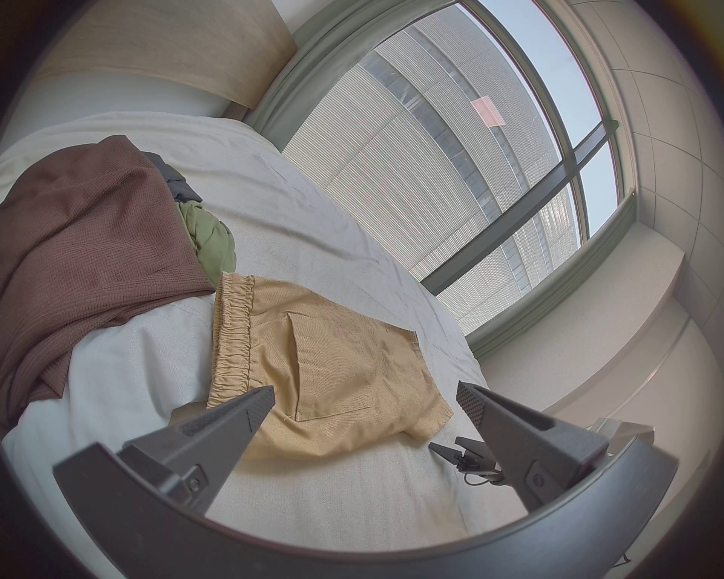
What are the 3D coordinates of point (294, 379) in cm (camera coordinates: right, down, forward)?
(-6.3, 8.4, 16.8)

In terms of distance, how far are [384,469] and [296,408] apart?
0.172 m

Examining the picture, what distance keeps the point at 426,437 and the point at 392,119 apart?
1.345 m

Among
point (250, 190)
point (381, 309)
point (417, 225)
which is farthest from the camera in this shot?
point (417, 225)

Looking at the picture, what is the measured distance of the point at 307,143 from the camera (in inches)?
34.88

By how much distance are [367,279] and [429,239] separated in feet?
2.963

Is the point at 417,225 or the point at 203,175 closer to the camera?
the point at 203,175

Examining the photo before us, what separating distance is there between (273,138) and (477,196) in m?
1.301

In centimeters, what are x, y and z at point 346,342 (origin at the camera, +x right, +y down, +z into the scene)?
(-2.2, 7.5, 27.9)

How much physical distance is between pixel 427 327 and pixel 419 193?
835 millimetres

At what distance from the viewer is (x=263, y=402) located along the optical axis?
79 millimetres

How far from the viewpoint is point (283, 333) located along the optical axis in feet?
0.644

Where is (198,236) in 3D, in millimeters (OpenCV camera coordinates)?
(-181, -59, 174)

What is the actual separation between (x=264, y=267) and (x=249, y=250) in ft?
0.128

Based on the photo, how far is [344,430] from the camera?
0.181 meters

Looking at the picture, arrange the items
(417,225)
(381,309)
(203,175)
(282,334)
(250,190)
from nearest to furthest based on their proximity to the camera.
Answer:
(282,334) < (203,175) < (250,190) < (381,309) < (417,225)

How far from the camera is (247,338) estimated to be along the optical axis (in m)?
0.155

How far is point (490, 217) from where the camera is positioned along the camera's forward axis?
4.091 ft

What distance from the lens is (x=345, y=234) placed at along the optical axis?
2.369ft

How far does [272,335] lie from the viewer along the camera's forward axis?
18.4cm

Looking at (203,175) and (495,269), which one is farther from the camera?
(495,269)

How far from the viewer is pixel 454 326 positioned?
4.152ft

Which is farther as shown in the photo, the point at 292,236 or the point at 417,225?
the point at 417,225
